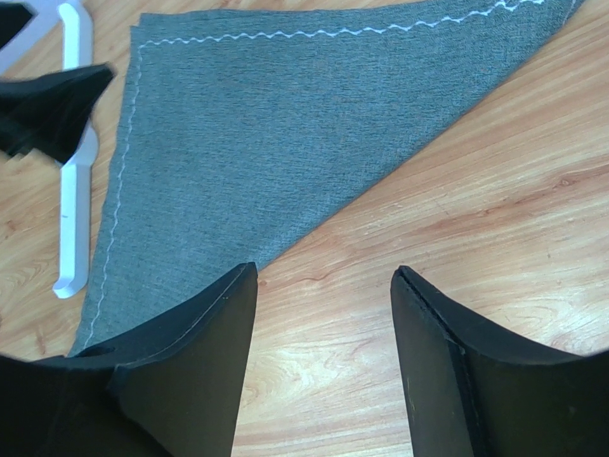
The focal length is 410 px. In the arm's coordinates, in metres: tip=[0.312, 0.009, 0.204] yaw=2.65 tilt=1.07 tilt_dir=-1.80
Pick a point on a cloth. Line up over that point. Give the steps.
Cloth: at (285, 103)
Spot straight below the gripper: (432, 276)
Error right in the image: about -0.130 m
Error up in the image: about 0.164 m
Image right, in the arm's axes = (cos(yaw), sin(yaw)) = (cos(2.65), sin(2.65)) = (-0.882, 0.472)
Image up, in the arm's axes = (-sin(yaw), cos(yaw)) = (-0.472, -0.882)
Move = error right * image right + error up * image up = -0.130 * (-0.882, 0.472) + 0.164 * (-0.472, -0.882) = (0.037, -0.206) m
Goal = tip + move = (0.312, 0.009) + (0.037, -0.206) = (0.349, -0.197) m
Length of the move = sqrt(0.037^2 + (-0.206)^2) = 0.209 m
Lined up already (within 0.02 m)? 0.209 >= 0.02, so no
